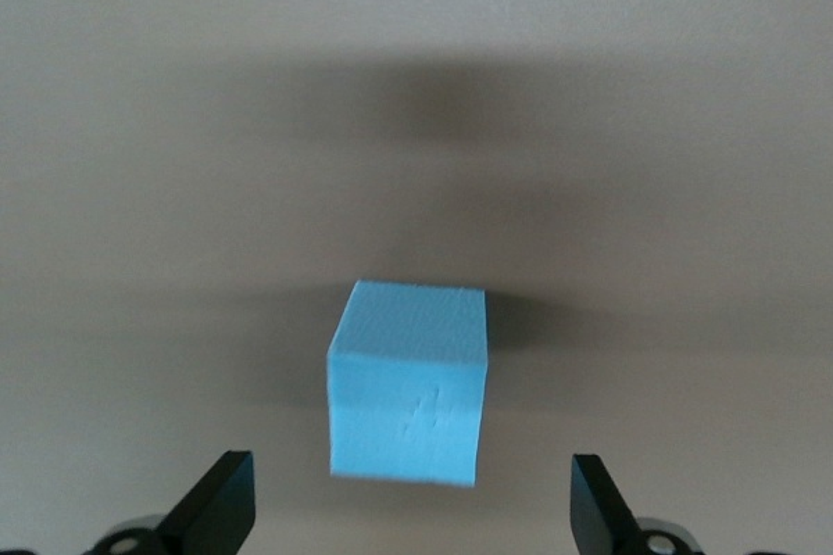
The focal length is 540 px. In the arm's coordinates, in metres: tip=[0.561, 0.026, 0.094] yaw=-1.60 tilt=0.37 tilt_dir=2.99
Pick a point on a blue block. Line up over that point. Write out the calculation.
Blue block: at (408, 348)
Spot straight below the gripper: (422, 404)
Error right in the image ≈ -0.005 m
Error up in the image ≈ 0.015 m
Image right, in the arm's axes = (cos(yaw), sin(yaw)) = (cos(-1.60), sin(-1.60)) = (-0.029, -1.000)
Image up, in the arm's axes = (-sin(yaw), cos(yaw)) = (1.000, -0.029)
Move = error right × image right + error up × image up = -0.005 × (-0.029, -1.000) + 0.015 × (1.000, -0.029) = (0.015, 0.005) m
New position = tip + move = (0.561, 0.026) + (0.015, 0.005) = (0.576, 0.031) m
Distance to move = √(0.015² + 0.005²) = 0.016 m
Lined up before moving (within 0.02 m)? 0.016 < 0.02, so yes
